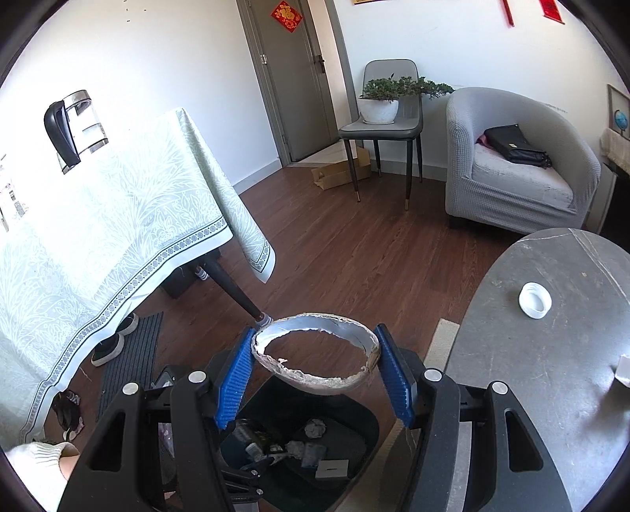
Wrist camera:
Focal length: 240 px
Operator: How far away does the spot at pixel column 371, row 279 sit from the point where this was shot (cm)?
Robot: 89.9 cm, roughly.
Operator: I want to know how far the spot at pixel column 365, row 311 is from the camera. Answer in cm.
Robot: Roughly 79.8 cm.
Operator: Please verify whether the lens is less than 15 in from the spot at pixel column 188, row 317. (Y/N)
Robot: N
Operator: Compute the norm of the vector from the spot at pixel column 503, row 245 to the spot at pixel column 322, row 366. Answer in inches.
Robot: Around 37.1 in, point to point.
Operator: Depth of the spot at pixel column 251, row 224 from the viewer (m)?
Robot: Approximately 0.493 m.
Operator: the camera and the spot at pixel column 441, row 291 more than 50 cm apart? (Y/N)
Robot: Y
